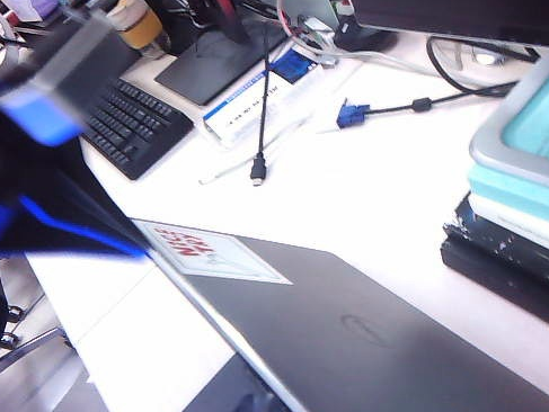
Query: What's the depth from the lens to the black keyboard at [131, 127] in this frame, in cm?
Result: 89
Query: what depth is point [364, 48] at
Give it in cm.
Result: 75
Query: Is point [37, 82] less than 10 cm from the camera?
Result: No
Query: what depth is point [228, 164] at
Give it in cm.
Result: 74
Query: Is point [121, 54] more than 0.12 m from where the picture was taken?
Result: Yes
